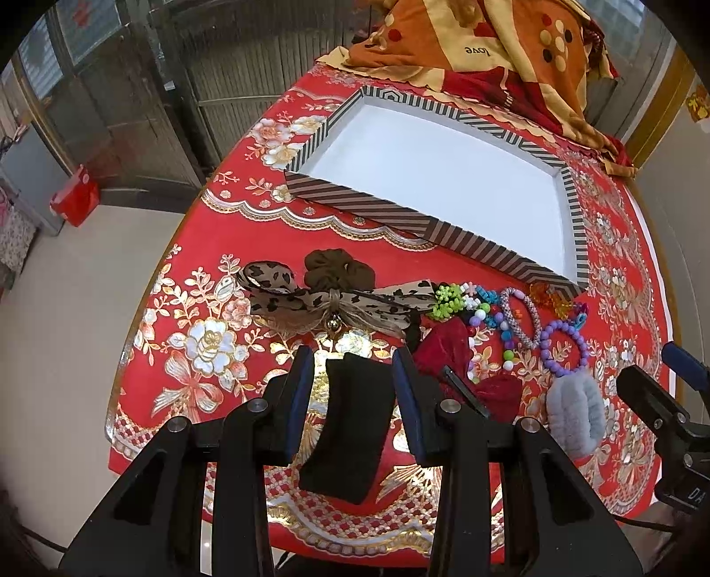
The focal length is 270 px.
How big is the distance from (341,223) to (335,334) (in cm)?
10.9

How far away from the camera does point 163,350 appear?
204mm

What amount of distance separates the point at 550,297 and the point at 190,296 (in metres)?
0.351

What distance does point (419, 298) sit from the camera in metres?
0.192

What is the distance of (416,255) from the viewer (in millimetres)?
248

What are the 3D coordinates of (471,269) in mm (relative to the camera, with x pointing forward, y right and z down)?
(244, 114, -20)

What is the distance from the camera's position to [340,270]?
0.201 metres

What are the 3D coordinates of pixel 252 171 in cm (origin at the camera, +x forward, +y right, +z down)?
(28.8, -11.7, -14.0)

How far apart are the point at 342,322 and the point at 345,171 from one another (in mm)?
179

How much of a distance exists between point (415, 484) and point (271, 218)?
0.903 feet

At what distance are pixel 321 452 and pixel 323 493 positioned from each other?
0.111ft

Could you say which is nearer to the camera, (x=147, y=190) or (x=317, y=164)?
(x=317, y=164)

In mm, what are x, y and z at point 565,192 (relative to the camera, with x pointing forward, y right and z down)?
(277, 298, -136)

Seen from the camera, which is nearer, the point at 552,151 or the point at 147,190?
the point at 552,151

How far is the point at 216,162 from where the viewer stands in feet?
3.701

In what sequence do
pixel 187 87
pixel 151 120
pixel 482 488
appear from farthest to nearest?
1. pixel 151 120
2. pixel 187 87
3. pixel 482 488

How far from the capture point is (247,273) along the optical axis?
0.490 ft

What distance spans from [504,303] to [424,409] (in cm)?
17.3

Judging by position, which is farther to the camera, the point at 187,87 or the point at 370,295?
the point at 187,87

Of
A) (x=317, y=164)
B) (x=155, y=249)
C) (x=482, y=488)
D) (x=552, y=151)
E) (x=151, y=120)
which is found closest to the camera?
(x=482, y=488)

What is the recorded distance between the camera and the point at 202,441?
0.066 metres

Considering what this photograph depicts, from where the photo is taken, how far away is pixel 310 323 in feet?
0.637

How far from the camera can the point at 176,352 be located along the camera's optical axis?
0.206 metres
